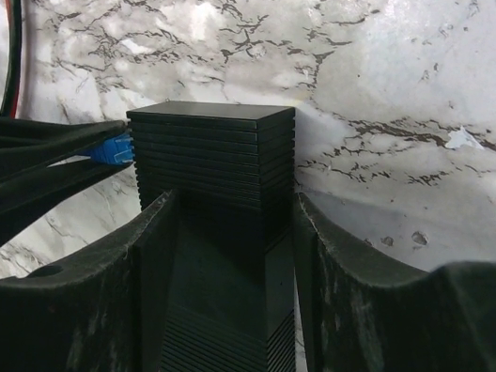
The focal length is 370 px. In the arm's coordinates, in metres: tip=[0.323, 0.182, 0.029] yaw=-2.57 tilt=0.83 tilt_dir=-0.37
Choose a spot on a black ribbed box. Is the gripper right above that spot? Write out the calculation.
Black ribbed box: at (225, 154)
Where the gripper would land: (238, 200)
Gap right in the picture ≈ 0.004 m
Gap up in the picture ≈ 0.023 m
Picture right, in the arm's axes = (cos(yaw), sin(yaw)) = (cos(-2.57), sin(-2.57)) = (-0.841, -0.541)
Picture up, in the arm's axes = (-sin(yaw), cos(yaw)) = (0.541, -0.841)
Move = gap right * picture right + gap up * picture up = 0.004 * (-0.841, -0.541) + 0.023 * (0.541, -0.841) = (0.009, -0.022) m
Goal = tip + move = (0.323, 0.182) + (0.009, -0.022) = (0.332, 0.160) m
Length of the move = sqrt(0.009^2 + (-0.022)^2) = 0.024 m
Lined up (within 0.02 m)? 0.024 >= 0.02, so no
